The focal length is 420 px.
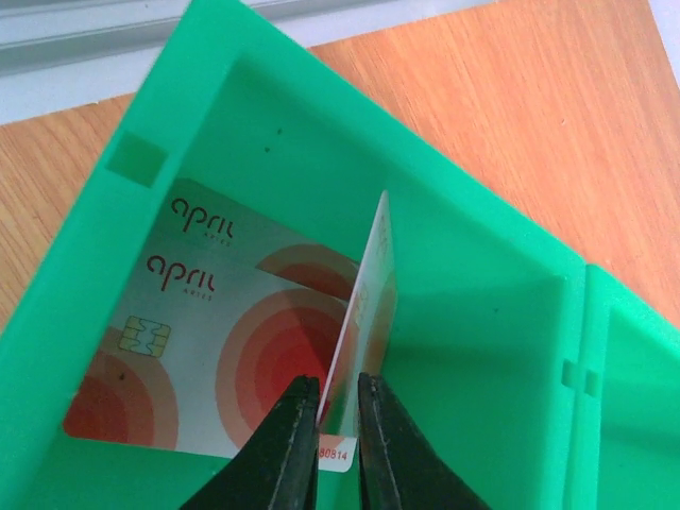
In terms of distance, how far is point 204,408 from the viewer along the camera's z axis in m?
0.12

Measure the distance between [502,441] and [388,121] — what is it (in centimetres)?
8.5

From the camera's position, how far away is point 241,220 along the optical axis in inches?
5.03

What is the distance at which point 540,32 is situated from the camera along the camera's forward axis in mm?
282

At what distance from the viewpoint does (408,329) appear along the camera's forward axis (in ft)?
0.50

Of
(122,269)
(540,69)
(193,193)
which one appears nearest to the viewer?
(122,269)

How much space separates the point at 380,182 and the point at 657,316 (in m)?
0.11

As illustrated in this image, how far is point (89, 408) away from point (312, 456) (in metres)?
0.06

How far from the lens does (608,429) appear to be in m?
0.20

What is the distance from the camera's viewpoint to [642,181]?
1.098 feet

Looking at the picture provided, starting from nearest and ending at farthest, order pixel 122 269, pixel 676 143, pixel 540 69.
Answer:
1. pixel 122 269
2. pixel 540 69
3. pixel 676 143

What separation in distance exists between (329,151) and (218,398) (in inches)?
2.99

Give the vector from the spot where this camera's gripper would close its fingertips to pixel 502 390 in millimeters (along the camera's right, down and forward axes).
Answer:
(44, 4, 18)

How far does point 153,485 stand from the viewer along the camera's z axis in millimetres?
117

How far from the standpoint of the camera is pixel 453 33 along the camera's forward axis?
23.0 centimetres

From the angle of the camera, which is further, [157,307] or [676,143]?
[676,143]

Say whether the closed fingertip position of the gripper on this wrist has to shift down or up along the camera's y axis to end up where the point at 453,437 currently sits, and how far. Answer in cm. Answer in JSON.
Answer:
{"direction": "down", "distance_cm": 2.0}

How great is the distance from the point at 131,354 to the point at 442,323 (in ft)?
0.31

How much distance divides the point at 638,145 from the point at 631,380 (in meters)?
0.24

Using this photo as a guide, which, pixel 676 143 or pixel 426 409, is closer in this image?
pixel 426 409

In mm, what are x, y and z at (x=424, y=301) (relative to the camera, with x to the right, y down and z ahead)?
(32, 18, 152)

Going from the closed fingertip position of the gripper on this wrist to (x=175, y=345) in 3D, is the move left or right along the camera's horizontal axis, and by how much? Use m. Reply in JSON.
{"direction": "left", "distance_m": 0.045}

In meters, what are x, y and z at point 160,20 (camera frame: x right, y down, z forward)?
(-0.069, -0.091, 0.163)

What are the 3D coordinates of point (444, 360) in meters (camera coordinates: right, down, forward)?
(0.035, 0.035, 0.134)

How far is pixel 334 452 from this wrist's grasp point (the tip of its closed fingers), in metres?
0.05

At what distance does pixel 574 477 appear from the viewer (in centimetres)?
10.1

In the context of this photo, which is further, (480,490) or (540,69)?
(540,69)
